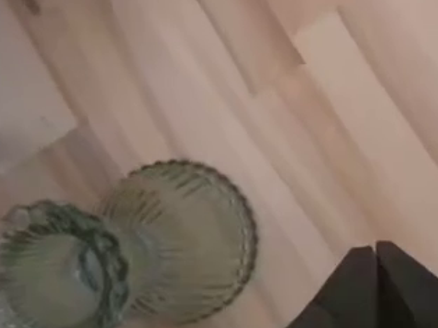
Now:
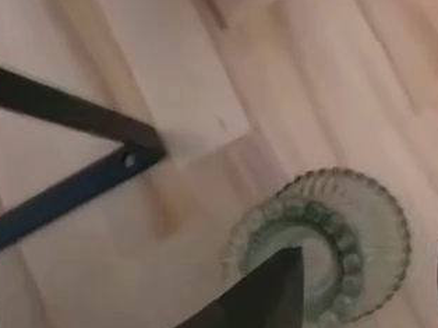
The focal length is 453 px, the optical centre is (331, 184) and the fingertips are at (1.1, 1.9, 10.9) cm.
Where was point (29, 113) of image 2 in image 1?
out of view
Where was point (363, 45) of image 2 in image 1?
[192, 23]
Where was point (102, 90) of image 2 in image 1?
out of view
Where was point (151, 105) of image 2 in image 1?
out of view
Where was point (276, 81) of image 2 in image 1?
[100, 69]
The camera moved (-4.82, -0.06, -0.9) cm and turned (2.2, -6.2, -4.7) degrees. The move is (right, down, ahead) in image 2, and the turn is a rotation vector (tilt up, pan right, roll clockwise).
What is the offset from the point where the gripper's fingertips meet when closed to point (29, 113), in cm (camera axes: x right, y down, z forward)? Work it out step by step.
Same point in image 1: out of view, so can't triangulate
Estimated depth ≈ 13.6 cm
Right of the camera = (x - centre x) × depth / focal length = (29 - 331) × 13.6 / 453 = -9.1 cm
Down from the camera = (y - centre y) × depth / focal length = (113 - 184) × 13.6 / 453 = -2.1 cm
Offset = (right, down, depth) - fingertips = (-9.1, -2.1, 13.6) - (1.1, 1.9, 10.9) = (-10.2, -4.0, 2.7) cm
Would closing now pinch that exact spot? no
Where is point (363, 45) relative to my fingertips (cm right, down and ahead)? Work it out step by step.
Same point in image 1: (192, 23)
Lens distortion: small
Without the rotation = (192, 23) rotated by (-2.2, 6.2, 4.7) degrees = (258, 38)
Disparity in x = 258 - 363 = -105 px
Pixels from centre = 258 - 331 = -73 px
Depth = (focal length × move right - pixels from centre × move ahead) / disparity = (453 × (-4.82) - (-73) × (-0.9)) / (-105) = (-2183.46 - 65.7) / (-105) = -2249.16 / (-105) = 21.4 cm
Right of the camera = (x - centre x) × depth / focal length = (363 - 331) × 21.4 / 453 = 1.5 cm
Down from the camera = (y - centre y) × depth / focal length = (45 - 184) × 21.4 / 453 = -6.6 cm
Offset = (right, down, depth) - fingertips = (1.5, -6.6, 21.4) - (1.1, 1.9, 10.9) = (0.4, -8.5, 10.5) cm
Would closing now pinch that exact spot? no
